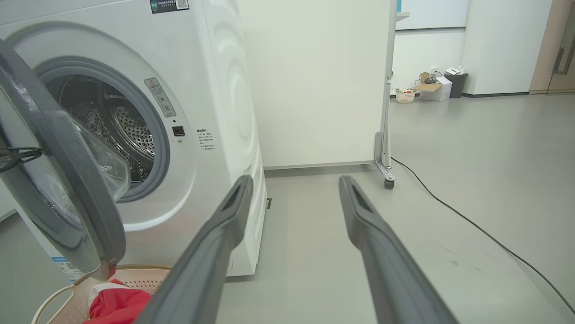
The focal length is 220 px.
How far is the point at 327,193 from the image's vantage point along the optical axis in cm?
100.3

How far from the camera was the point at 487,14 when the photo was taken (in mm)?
2354

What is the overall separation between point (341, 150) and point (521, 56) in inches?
118.70

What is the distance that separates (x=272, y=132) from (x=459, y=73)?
2942mm

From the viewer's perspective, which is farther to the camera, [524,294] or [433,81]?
[433,81]

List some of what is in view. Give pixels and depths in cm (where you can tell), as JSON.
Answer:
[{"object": "washing machine", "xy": [215, 89], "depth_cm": 42.4}, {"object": "bin", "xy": [456, 83], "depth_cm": 271.7}, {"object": "basket", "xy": [143, 274], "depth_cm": 54.3}, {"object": "white wheeled panel", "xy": [323, 90], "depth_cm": 98.1}, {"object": "dark cable", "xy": [471, 221]}]

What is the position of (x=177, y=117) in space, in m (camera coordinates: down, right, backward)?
(-0.085, -0.213, -0.441)

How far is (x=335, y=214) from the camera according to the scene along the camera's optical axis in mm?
857

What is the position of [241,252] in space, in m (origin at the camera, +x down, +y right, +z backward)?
(0.236, -0.111, -0.567)

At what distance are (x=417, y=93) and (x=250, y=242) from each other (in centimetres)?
306.6

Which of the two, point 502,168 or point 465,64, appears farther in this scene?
point 465,64

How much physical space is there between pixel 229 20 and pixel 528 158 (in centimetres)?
156.4

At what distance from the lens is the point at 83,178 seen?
0.242 metres

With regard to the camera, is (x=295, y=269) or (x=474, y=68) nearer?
(x=295, y=269)

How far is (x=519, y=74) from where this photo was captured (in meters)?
2.520

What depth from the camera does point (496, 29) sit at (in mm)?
2354

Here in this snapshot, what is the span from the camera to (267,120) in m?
1.044

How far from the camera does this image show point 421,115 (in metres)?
2.088
